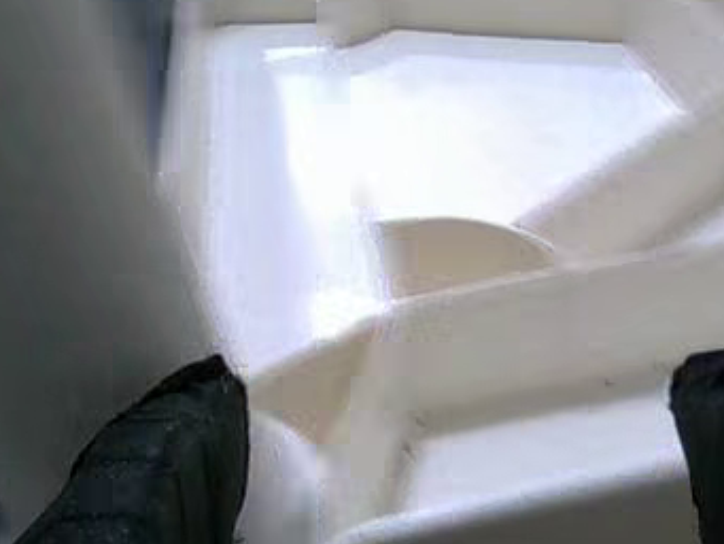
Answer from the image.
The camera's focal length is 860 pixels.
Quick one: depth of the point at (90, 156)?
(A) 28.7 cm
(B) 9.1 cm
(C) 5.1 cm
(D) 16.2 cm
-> (B)
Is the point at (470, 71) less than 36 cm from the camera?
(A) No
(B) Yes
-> (B)
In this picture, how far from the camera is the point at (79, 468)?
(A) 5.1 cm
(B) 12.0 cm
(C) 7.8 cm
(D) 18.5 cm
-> (C)
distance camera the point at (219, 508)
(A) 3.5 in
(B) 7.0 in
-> (A)
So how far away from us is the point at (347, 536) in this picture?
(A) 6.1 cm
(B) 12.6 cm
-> (B)
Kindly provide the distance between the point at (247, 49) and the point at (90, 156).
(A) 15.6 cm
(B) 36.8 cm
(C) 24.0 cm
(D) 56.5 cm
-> (C)
